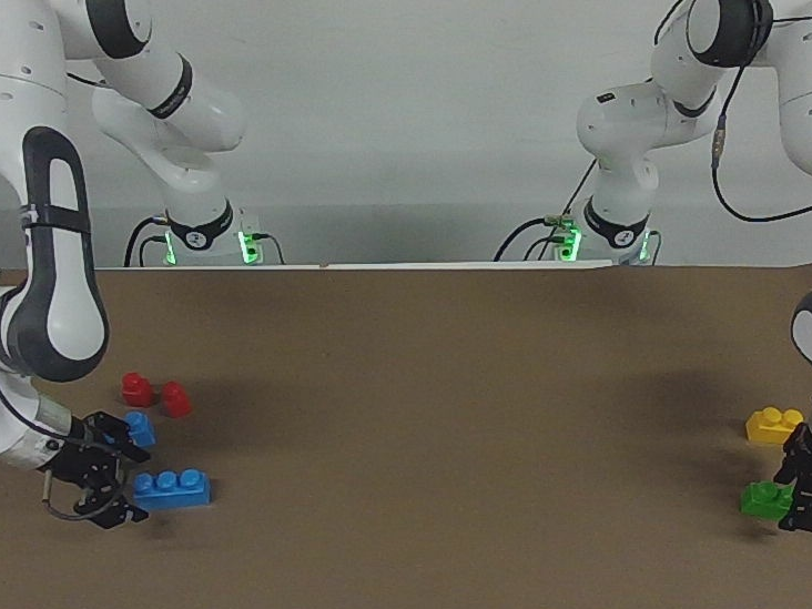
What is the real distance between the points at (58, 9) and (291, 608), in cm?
75.3
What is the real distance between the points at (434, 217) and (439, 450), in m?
1.10
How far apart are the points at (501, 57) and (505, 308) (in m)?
0.73
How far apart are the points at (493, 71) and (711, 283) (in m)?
0.76
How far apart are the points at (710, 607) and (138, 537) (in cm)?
76.9
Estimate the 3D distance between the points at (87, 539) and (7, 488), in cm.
15.4
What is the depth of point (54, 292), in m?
0.68
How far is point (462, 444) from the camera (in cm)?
103.1
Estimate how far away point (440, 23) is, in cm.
150.1
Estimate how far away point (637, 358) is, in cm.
113.1
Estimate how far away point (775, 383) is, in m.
1.10
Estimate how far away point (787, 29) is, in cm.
76.9
